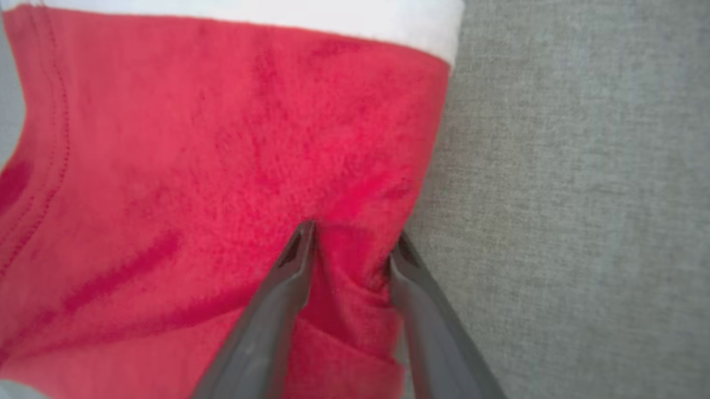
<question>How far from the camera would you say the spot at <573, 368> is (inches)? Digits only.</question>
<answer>3.0</answer>
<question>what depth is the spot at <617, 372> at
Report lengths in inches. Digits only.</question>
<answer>2.9</answer>
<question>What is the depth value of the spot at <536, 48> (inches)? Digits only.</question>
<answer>3.4</answer>
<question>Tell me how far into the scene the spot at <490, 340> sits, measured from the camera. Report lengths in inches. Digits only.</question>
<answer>3.3</answer>
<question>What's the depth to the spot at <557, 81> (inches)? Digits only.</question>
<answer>3.3</answer>
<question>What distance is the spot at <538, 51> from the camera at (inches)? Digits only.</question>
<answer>3.4</answer>
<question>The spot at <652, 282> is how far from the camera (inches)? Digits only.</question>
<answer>2.8</answer>
